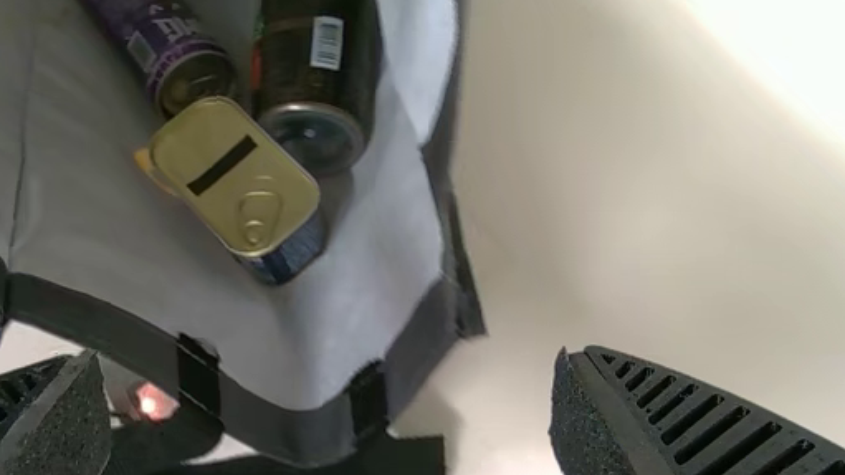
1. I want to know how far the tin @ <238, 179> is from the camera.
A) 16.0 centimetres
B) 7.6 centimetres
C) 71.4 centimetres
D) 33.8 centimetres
D
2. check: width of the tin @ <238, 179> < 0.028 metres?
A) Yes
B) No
B
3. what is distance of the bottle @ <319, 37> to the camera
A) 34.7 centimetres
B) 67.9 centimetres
A
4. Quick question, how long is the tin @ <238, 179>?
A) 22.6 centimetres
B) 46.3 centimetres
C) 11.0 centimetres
C
